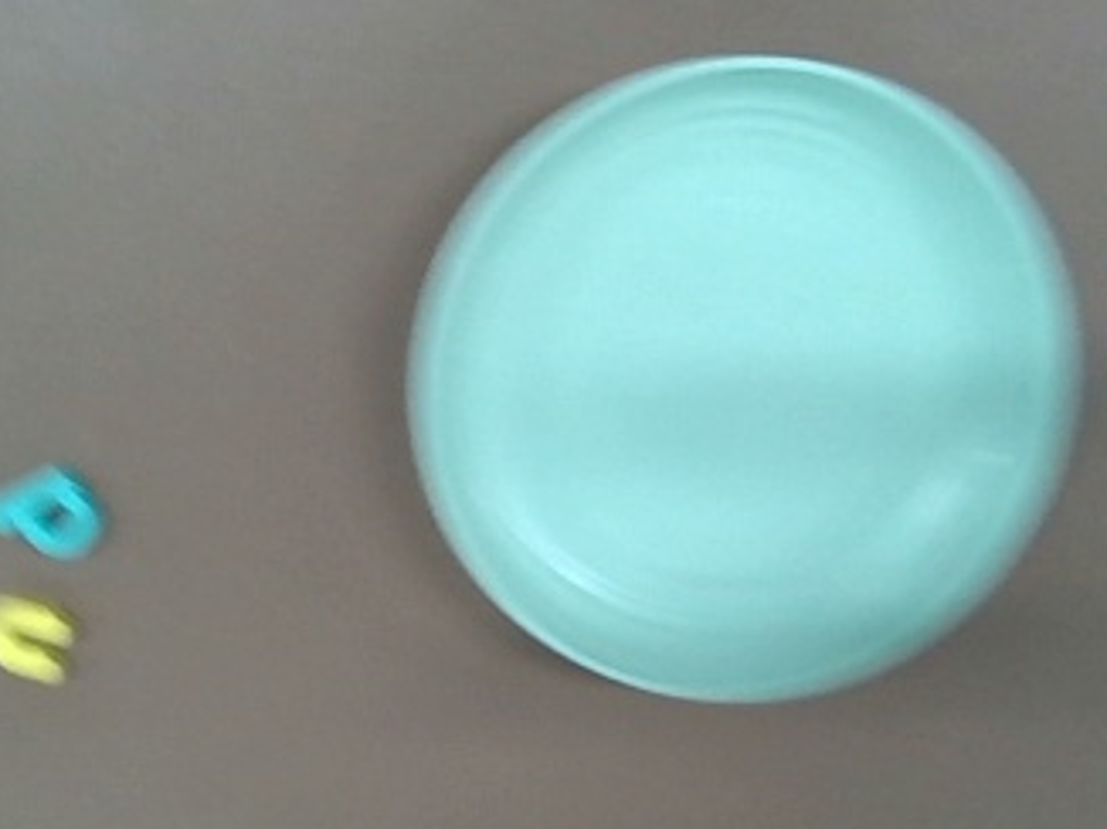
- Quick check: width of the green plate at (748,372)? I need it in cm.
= 20.5
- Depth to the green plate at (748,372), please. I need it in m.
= 0.417
